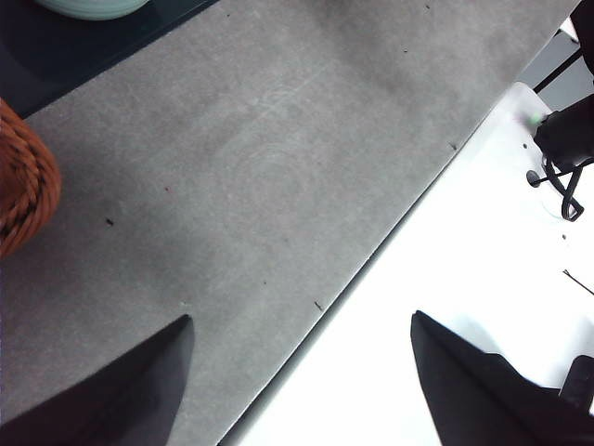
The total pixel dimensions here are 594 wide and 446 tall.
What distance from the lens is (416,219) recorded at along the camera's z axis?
0.379m

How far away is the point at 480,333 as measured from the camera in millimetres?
373

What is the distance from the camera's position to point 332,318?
0.322 metres

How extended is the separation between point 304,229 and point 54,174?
175mm

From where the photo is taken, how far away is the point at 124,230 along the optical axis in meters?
0.278

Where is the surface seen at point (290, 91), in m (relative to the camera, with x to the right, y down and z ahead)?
(-0.012, -0.113, 0.360)

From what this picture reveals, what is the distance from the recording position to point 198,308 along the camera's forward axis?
28.5cm

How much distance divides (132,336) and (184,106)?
168mm

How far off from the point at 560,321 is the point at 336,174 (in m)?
0.268

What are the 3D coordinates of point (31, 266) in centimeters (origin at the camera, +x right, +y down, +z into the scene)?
(-16.3, 2.5, 25.3)

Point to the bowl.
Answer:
(94, 8)

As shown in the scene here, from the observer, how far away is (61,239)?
0.262m

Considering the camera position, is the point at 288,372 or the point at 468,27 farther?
the point at 468,27

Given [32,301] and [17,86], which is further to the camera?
[17,86]

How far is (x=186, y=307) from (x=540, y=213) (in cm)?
37.1

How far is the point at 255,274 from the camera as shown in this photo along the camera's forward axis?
306mm

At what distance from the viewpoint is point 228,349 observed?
0.937 ft

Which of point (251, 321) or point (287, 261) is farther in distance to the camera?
point (287, 261)
